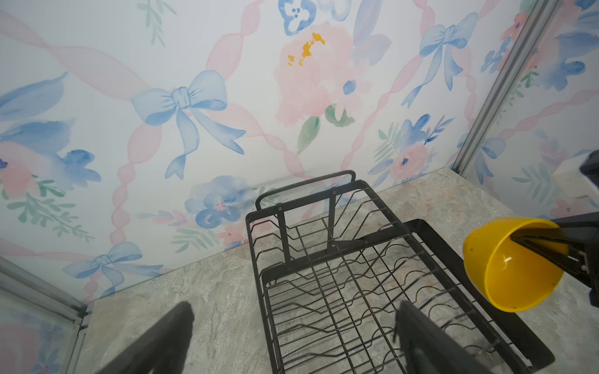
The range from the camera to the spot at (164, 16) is 11.2 in.
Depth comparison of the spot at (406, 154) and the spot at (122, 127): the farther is the spot at (406, 154).
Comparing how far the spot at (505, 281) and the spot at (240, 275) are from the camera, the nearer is the spot at (505, 281).
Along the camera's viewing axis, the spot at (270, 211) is 13.1 in out.
